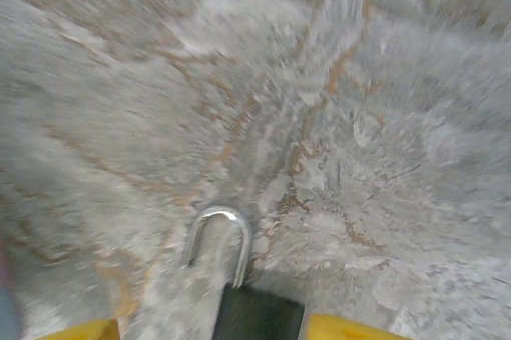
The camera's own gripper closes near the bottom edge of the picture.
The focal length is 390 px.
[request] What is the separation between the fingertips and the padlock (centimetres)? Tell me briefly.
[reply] Distance is 6.2 centimeters.
